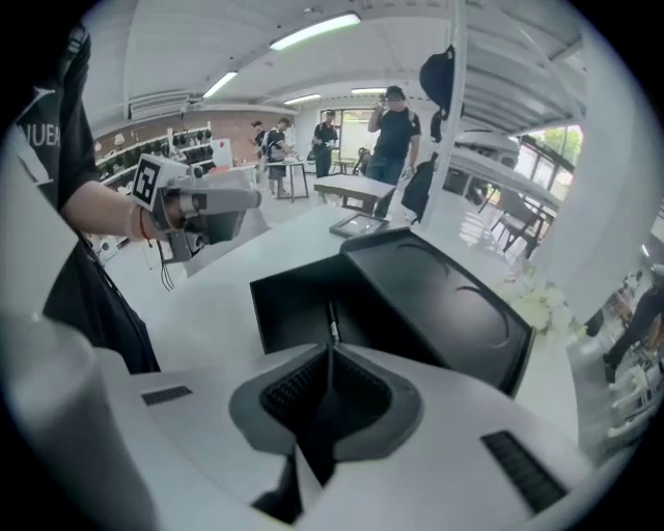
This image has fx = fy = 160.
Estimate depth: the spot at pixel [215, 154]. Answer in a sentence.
Seen from the camera, the spot at pixel [215, 154] lies at a depth of 109.9 inches.

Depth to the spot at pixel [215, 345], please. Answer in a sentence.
From the lens, the spot at pixel [215, 345] is about 6.4 inches away.

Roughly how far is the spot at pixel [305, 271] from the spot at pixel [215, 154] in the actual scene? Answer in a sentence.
The 3D distance between the spot at pixel [305, 271] and the spot at pixel [215, 154] comes to 188.1 inches.

